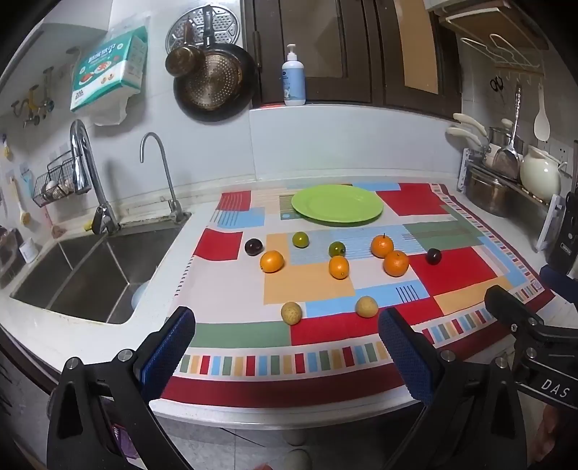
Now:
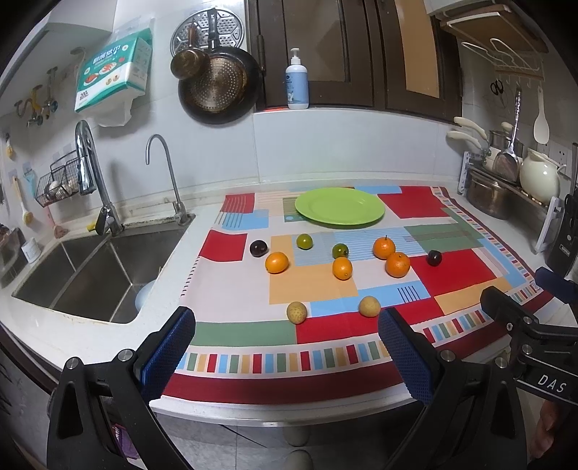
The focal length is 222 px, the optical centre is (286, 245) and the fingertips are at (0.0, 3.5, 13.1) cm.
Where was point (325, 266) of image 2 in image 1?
[321, 265]
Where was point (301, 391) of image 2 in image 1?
[296, 394]
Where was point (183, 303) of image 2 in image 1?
[180, 303]
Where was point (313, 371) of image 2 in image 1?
[308, 374]
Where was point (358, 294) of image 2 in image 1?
[355, 293]
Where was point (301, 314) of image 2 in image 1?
[295, 315]
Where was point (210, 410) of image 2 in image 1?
[202, 412]
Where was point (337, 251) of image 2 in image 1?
[333, 250]
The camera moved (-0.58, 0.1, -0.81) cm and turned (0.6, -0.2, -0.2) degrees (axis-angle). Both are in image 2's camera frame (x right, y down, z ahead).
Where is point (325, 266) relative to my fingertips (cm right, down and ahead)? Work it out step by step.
In image 1: (321, 265)
Lens distortion: small
With the camera's turn undone = (321, 265) rotated by (-0.6, 0.2, 0.2) degrees = (322, 267)
Parallax in x = 322 − 325 = -3 px, too small to triangulate
Depth by eye ≈ 35.6 cm
Right of the camera = (x − centre x) × depth ÷ focal length = (325 − 286) × 35.6 ÷ 222 = 6.3 cm
Down from the camera = (y − centre y) × depth ÷ focal length = (266 − 245) × 35.6 ÷ 222 = 3.4 cm
Offset = (right, down, depth) − fingertips = (6.3, 3.4, 35.6) − (0.0, 3.5, 13.1) = (6.3, -0.1, 22.5) cm
If I closed now, would that point be between the fingertips? no
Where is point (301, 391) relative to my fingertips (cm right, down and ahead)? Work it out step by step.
In image 1: (296, 394)
Lens distortion: too large to triangulate
Depth by eye ≈ 19.0 cm
Right of the camera ≈ 1.5 cm
Down from the camera ≈ 14.8 cm
Offset = (right, down, depth) − fingertips = (1.5, 14.8, 19.0) − (0.0, 3.5, 13.1) = (1.5, 11.3, 5.9) cm
If I closed now, would that point be between the fingertips? no
